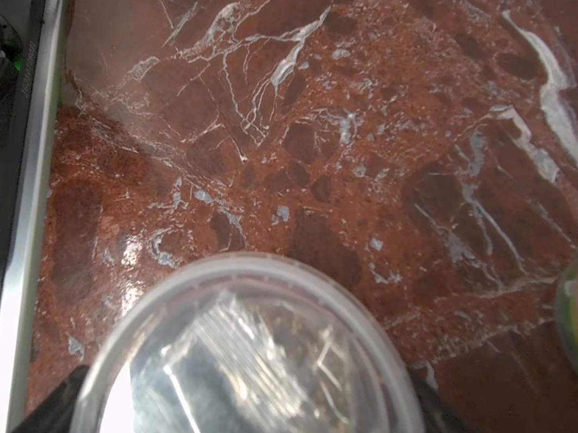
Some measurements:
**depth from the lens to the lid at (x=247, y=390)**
In camera coordinates, the lid at (x=247, y=390) has a depth of 75 mm.

